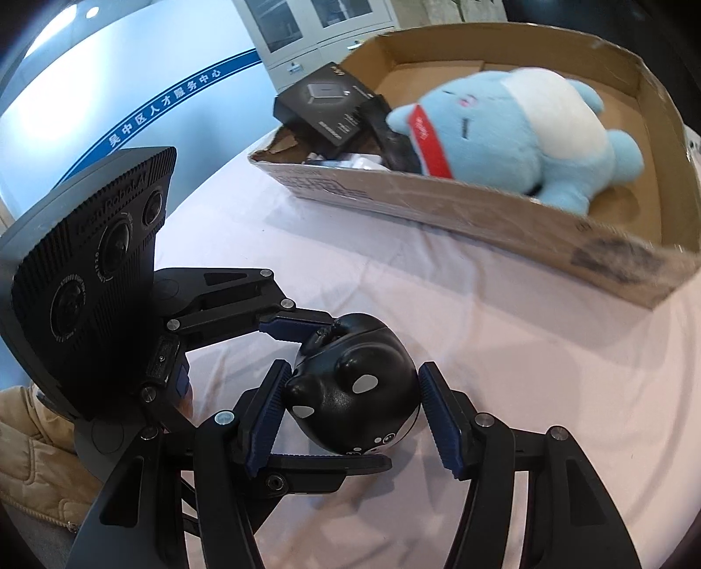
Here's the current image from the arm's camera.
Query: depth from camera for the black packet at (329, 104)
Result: I'd estimate 0.246 metres.
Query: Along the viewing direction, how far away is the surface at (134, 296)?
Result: 0.091 metres.
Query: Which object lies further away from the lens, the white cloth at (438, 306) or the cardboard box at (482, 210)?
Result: the white cloth
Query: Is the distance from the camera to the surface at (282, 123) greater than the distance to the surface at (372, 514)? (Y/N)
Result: Y
